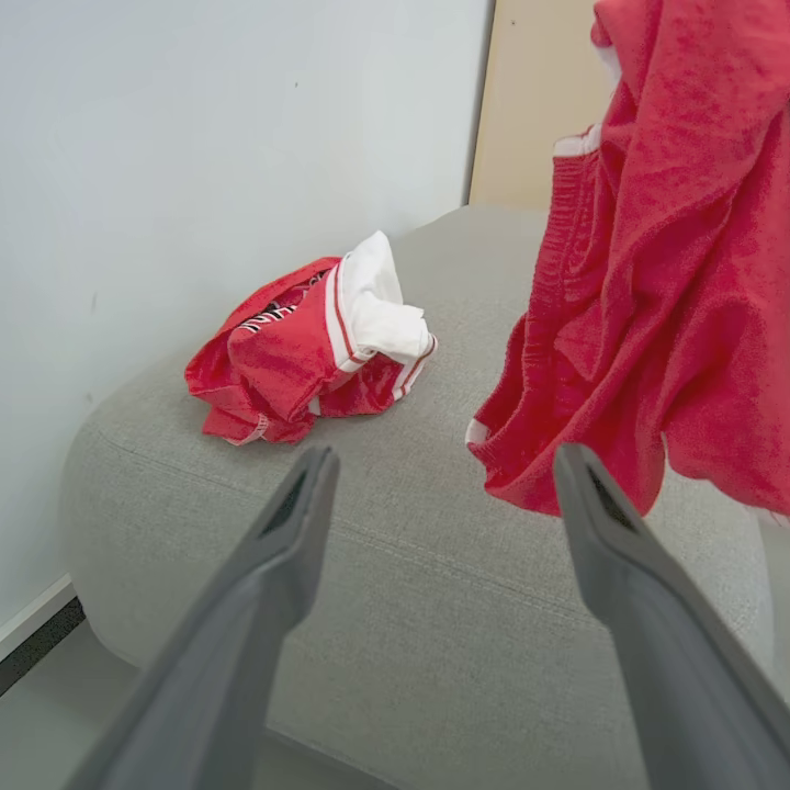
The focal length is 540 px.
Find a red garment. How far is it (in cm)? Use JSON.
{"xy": [318, 349], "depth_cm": 37.2}
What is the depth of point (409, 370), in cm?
42.8
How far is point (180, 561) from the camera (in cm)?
38.1
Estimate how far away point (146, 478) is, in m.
0.388
